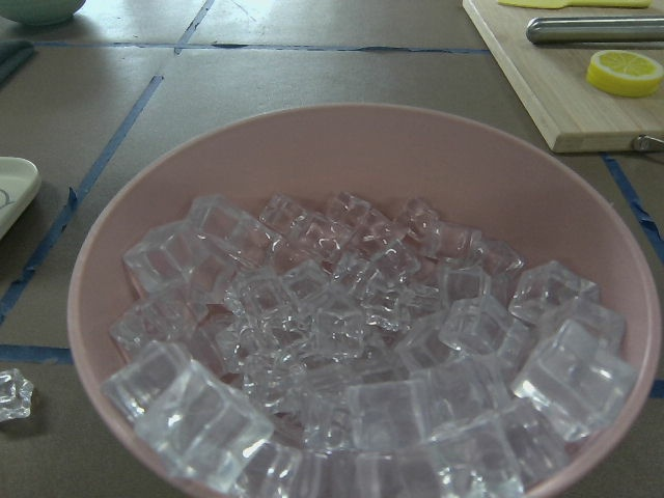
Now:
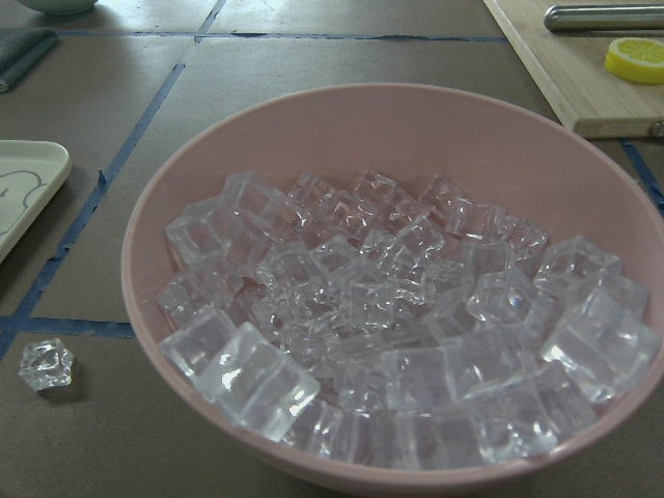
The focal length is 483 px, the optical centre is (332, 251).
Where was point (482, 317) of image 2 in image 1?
[456, 347]
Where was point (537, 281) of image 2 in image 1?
[513, 308]
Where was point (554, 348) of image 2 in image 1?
[526, 382]
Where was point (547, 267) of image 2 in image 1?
[522, 293]
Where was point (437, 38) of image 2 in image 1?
[419, 50]
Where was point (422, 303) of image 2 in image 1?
[397, 329]
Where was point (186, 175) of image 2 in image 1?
[147, 199]
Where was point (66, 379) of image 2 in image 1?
[25, 411]
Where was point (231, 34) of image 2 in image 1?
[212, 45]
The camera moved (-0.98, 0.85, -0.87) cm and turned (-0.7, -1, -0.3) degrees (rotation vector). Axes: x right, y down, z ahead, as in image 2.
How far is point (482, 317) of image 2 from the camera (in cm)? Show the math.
In image 1: (456, 347)
Lens distortion: small
With the camera's turn undone = (456, 347) rotated by (0.7, 1, 0.3) degrees = (464, 342)
Shift in y = 342 - 317 = 25 px
Pixels from centre = 342 - 251 = 91 px
Depth = (focal length * move down - pixels from centre * move ahead) / shift = (483 * 0.85 - 91 * (-0.87)) / 25 = (410.55 - (-79.17)) / 25 = 489.72 / 25 = 19.6 cm
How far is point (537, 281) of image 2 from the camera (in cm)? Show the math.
In image 1: (513, 308)
Lens distortion: small
With the camera's turn undone = (513, 308) rotated by (0.7, 1, 0.3) degrees = (522, 303)
Shift in y = 303 - 281 = 22 px
Pixels from centre = 303 - 251 = 52 px
Depth = (focal length * move down - pixels from centre * move ahead) / shift = (483 * 0.85 - 52 * (-0.87)) / 22 = (410.55 - (-45.24)) / 22 = 455.79 / 22 = 20.7 cm
